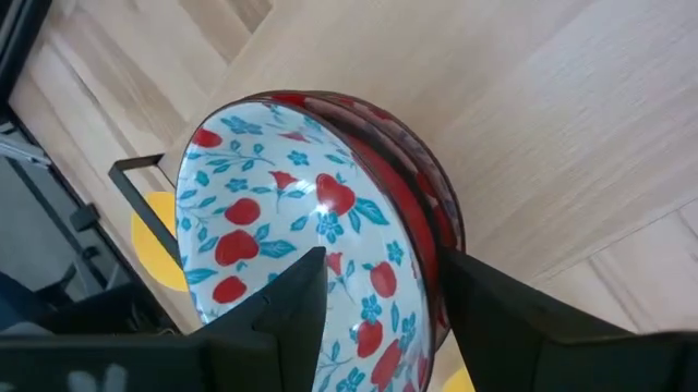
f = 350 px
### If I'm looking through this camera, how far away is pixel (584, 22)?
approximately 14.3 centimetres

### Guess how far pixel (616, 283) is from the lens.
approximately 29.1 centimetres

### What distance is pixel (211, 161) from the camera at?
approximately 13.9 centimetres

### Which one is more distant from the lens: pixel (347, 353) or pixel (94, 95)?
pixel (94, 95)

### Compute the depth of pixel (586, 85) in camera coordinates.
approximately 14.8 centimetres

